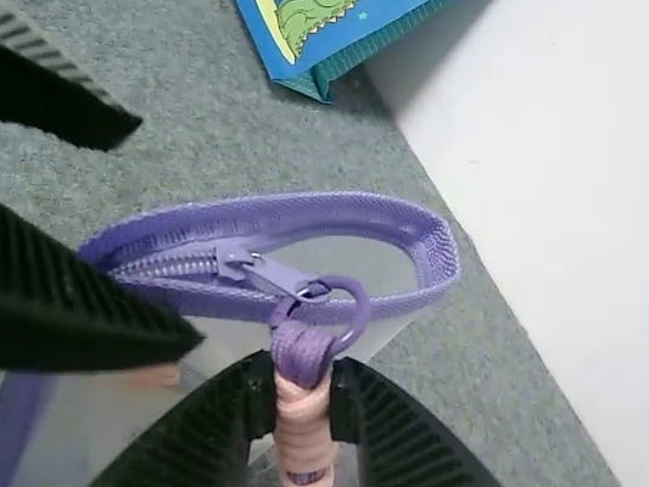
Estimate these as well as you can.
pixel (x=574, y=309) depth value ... 48.7 cm.
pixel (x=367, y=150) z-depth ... 57.4 cm.
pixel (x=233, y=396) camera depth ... 10.8 cm.
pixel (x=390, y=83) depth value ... 64.6 cm.
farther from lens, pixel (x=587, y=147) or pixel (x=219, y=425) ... Pixel (x=587, y=147).
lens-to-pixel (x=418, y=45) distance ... 61.2 cm.
